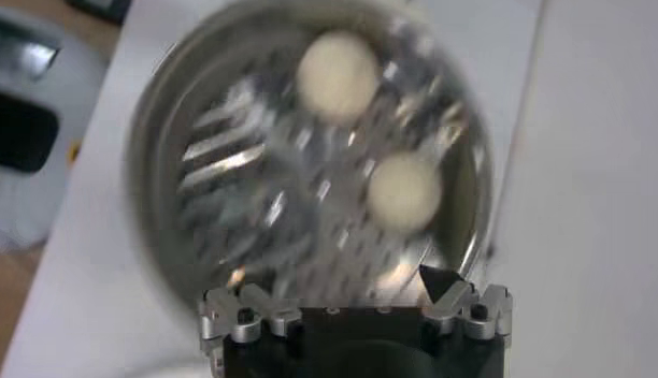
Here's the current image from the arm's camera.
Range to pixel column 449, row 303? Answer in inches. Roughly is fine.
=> About 6in.
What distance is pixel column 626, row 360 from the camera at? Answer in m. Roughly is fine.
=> About 0.60m.
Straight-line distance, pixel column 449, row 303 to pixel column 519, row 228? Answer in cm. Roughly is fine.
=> Estimated: 48cm.
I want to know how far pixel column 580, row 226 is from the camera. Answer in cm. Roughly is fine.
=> Its depth is about 59cm.
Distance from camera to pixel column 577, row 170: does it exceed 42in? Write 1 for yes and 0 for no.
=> 0
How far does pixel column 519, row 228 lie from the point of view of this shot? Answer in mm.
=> The depth is 568mm.
